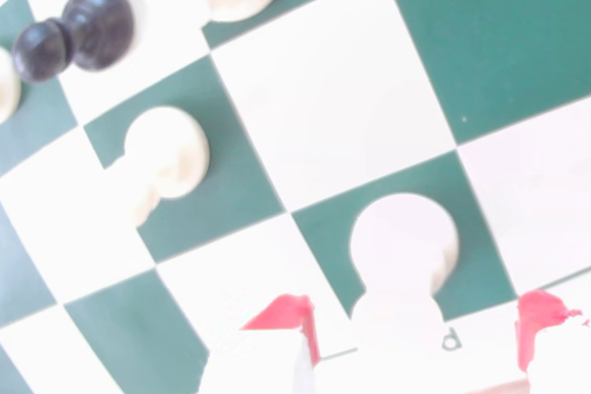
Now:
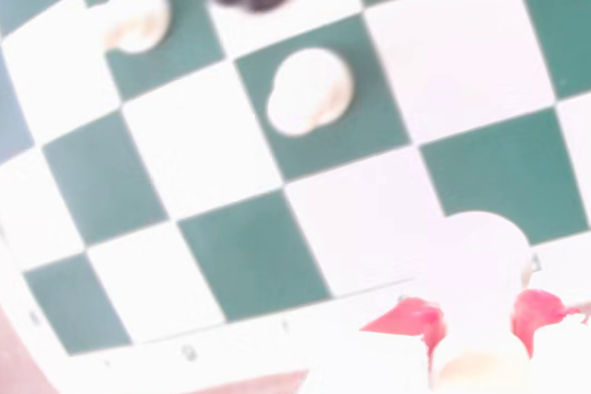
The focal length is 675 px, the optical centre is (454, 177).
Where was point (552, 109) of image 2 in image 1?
[453, 154]
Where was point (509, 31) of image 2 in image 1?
[387, 61]
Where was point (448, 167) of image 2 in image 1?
[332, 236]
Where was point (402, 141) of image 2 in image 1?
[273, 209]
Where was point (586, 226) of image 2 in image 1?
[513, 294]
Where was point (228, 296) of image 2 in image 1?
[129, 381]
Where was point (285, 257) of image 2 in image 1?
[174, 340]
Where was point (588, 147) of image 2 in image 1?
[507, 197]
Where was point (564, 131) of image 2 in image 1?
[472, 180]
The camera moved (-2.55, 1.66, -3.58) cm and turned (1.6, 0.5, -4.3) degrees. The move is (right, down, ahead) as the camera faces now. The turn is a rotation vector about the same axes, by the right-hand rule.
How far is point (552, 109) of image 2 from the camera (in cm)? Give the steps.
In image 1: (453, 154)
Lens distortion: small
With the camera's turn undone = (453, 154) rotated by (-1.6, -0.5, 4.3) degrees = (448, 173)
Shift in x = 448 - 552 = -104 px
Pixels from centre = 448 - 454 = -6 px
Depth = (focal length · move right - pixels from centre · move ahead) / shift = (675 · (-2.55) - (-6) · (-3.58)) / (-104) = (-1721.25 - 21.48) / (-104) = -1742.73 / (-104) = 16.8 cm
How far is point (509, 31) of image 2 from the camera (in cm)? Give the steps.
In image 1: (387, 61)
Lens distortion: small
With the camera's turn undone = (387, 61) rotated by (-1.6, -0.5, 4.3) degrees = (390, 75)
Shift in x = 390 - 509 = -119 px
Pixels from centre = 390 - 454 = -64 px
Depth = (focal length · move right - pixels from centre · move ahead) / shift = (675 · (-2.55) - (-64) · (-3.58)) / (-119) = (-1721.25 - 229.12) / (-119) = -1950.37 / (-119) = 16.4 cm
